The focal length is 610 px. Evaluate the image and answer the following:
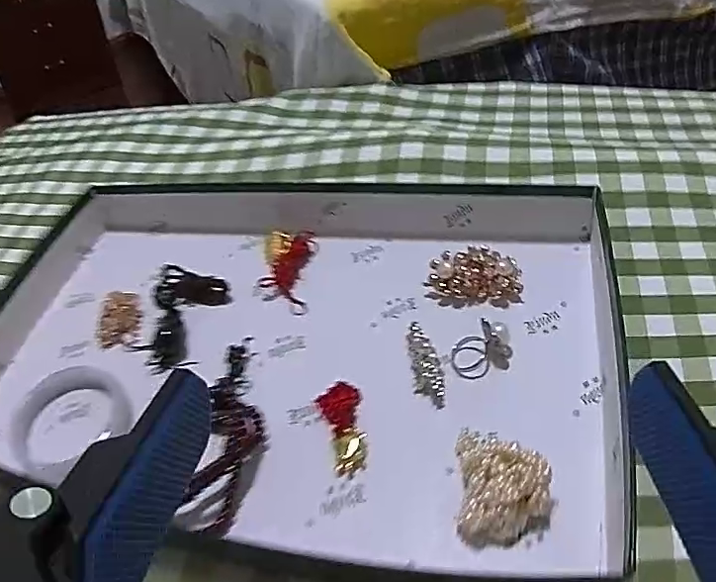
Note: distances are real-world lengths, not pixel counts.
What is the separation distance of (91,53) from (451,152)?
2.033m

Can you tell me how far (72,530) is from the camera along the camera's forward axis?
77mm

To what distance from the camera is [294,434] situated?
10.38 inches

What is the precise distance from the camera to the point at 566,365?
0.264 meters

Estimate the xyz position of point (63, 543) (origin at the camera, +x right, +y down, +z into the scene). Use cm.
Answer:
(-4.3, 3.7, 7.5)

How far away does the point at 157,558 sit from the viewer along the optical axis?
8.89 inches

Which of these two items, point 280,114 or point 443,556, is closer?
point 443,556

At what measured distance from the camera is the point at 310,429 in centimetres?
26.4

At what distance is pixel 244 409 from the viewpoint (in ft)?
0.884

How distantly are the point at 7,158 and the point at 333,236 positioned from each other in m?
0.404

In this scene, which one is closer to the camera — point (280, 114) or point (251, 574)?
point (251, 574)

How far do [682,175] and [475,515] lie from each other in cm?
26.2

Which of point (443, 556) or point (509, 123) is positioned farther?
point (509, 123)

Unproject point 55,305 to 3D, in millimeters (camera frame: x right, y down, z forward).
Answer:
(-193, 14, 354)

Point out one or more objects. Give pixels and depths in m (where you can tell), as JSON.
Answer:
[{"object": "ring", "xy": [482, 354]}, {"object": "white bangle", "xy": [73, 409]}, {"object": "red tassel", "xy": [289, 260], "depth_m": 0.344}, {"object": "gold brooch", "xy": [474, 277], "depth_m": 0.314}]

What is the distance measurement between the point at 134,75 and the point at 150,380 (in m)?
2.125

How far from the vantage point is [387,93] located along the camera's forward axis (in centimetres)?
52.0

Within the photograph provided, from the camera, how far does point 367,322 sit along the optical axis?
0.306 metres
